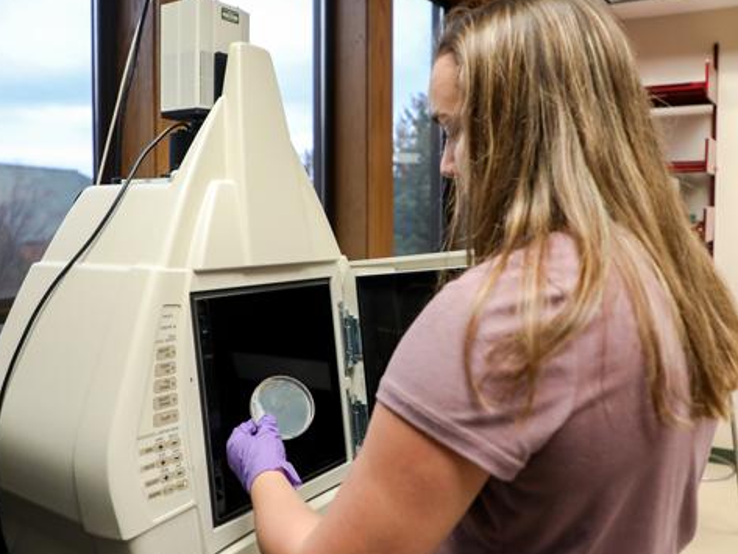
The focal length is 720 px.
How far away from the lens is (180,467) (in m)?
0.84

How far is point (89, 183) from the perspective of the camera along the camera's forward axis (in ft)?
5.00

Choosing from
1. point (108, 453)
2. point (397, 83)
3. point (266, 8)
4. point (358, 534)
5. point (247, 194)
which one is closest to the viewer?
point (358, 534)

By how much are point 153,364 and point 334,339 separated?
0.35 m

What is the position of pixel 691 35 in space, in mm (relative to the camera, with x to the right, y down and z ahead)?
(1759, -1318, 3958)

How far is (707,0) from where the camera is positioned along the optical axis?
146 inches

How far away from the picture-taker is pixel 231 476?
0.91 metres

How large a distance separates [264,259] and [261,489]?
0.31m

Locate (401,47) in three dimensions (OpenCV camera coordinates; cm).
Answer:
(12, -85, 267)

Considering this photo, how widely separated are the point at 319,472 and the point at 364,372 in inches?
7.3

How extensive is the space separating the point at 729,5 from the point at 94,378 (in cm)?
401

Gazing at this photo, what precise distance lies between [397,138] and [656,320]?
83.3 inches

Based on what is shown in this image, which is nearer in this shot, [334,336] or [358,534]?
[358,534]

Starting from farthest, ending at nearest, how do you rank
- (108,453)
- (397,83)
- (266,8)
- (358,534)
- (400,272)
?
(397,83)
(266,8)
(400,272)
(108,453)
(358,534)

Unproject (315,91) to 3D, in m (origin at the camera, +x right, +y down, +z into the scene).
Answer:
(-0.17, -0.59, 2.28)

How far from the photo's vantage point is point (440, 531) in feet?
2.14

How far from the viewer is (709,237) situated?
3850 millimetres

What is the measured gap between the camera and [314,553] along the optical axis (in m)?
0.69

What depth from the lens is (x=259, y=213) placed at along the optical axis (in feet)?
3.25

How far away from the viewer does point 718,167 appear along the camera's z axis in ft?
12.9

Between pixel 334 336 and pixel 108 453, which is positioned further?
pixel 334 336

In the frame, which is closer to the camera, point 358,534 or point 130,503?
point 358,534

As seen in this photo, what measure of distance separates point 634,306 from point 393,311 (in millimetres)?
643
